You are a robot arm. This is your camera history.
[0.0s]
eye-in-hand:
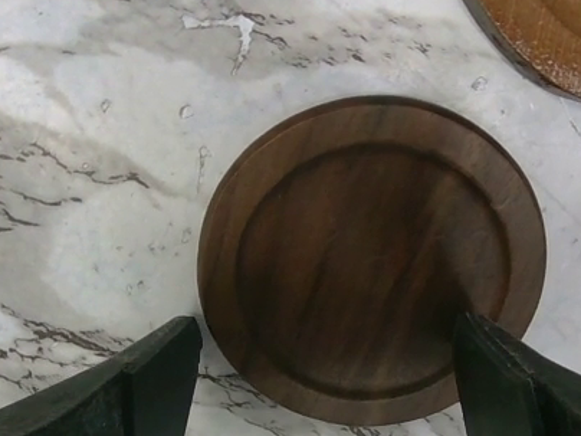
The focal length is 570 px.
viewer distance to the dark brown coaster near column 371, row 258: 5.6 inches
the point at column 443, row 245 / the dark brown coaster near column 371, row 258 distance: 0.7 inches
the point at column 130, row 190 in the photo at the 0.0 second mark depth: 5.7 inches
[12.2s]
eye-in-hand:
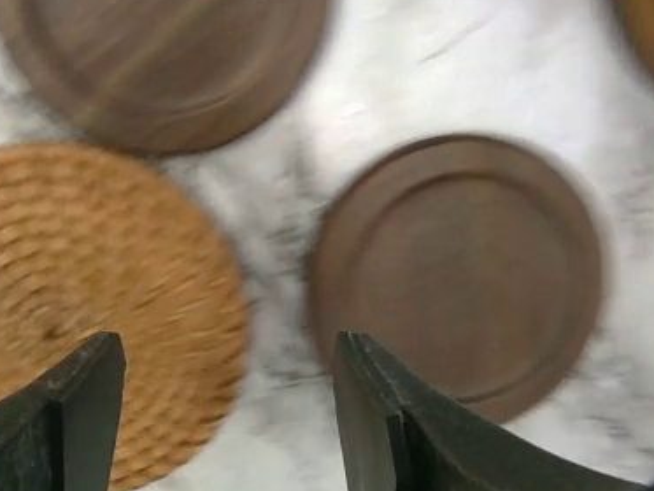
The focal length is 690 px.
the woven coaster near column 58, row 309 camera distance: 7.4 inches
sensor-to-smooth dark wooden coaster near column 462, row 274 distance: 8.0 inches
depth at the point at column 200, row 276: 7.6 inches
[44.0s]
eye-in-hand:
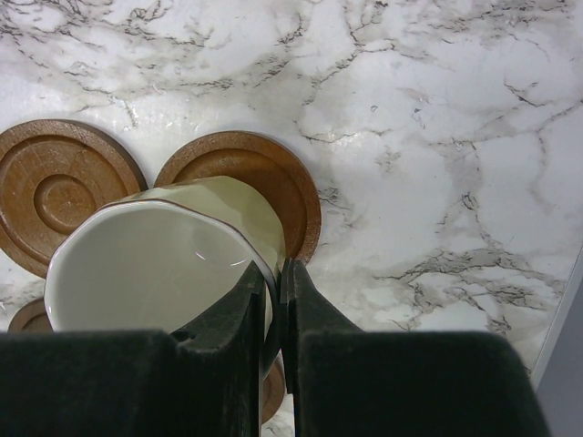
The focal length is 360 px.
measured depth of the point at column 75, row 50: 8.4 inches
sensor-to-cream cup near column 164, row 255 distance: 7.1 inches
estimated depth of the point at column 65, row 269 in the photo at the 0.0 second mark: 6.0 inches
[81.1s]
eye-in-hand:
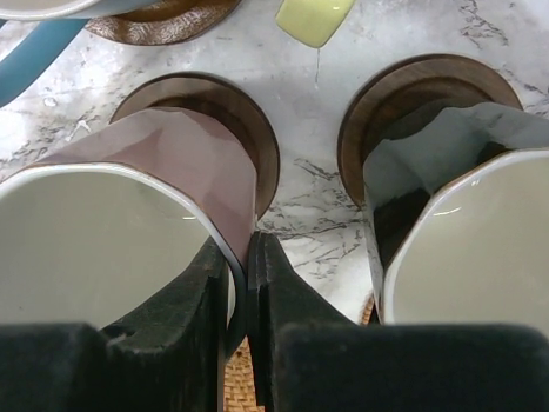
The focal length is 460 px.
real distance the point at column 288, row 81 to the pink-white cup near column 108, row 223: 4.1 inches
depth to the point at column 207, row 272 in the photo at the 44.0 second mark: 7.9 inches
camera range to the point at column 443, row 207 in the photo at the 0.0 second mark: 5.4 inches
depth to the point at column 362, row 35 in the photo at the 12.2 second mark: 7.4 inches
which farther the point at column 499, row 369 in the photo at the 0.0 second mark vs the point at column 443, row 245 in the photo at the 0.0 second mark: the point at column 443, row 245 in the photo at the 0.0 second mark
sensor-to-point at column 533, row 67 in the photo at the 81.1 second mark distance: 8.4 inches
